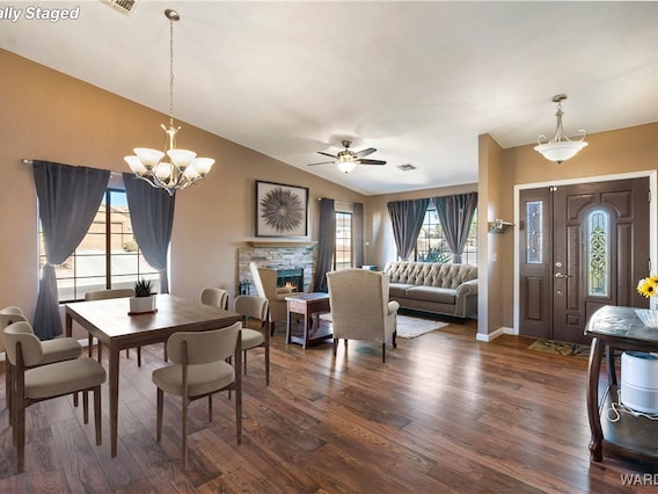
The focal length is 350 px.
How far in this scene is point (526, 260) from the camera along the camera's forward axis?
5.12m

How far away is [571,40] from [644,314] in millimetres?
2137

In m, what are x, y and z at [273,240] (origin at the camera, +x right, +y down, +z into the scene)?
(-1.02, -0.12, 6.39)

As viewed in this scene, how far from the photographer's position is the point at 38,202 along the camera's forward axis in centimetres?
392

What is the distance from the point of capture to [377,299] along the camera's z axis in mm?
3839

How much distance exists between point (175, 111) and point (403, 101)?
3.15m

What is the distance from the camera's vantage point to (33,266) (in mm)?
3924

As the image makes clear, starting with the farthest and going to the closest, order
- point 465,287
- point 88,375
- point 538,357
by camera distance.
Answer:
point 465,287 → point 538,357 → point 88,375

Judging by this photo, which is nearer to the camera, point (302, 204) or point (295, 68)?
point (295, 68)

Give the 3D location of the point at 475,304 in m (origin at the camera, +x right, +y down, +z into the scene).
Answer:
(2.53, 0.99, 6.13)

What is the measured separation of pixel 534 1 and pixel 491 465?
304cm

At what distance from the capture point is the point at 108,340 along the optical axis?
209 centimetres

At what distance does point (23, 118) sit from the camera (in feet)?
12.5

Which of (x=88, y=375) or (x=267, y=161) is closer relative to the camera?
(x=88, y=375)

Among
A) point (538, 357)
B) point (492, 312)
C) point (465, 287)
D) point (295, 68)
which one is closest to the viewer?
point (295, 68)

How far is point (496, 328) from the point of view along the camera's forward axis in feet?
16.7

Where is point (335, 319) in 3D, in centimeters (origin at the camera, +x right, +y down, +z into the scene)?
(7, 86, 412)

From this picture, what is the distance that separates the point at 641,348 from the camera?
2.11 metres

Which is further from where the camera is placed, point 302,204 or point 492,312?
point 302,204

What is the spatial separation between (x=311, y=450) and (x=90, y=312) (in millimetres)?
2012

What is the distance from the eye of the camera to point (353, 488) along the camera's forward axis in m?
1.91

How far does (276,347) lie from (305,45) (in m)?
3.36

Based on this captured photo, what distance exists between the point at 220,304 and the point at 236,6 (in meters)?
2.63
